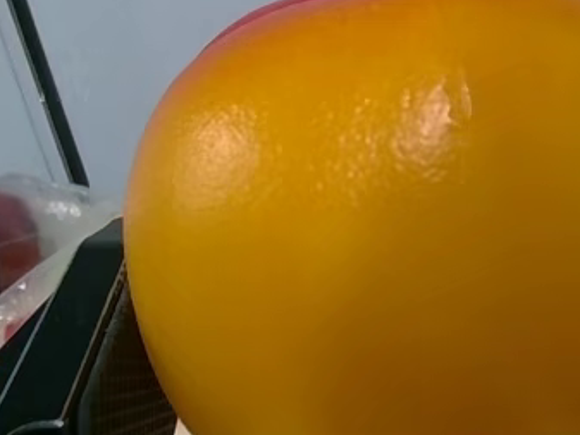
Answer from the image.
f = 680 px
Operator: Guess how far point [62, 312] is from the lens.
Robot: The depth is 3 inches.
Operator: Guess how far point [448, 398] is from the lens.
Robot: The depth is 2 inches.
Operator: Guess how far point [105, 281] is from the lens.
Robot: The depth is 3 inches.
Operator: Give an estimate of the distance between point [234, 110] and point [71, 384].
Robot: ~1 inch
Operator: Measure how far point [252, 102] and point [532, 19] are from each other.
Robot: About 1 inch, straight-line.
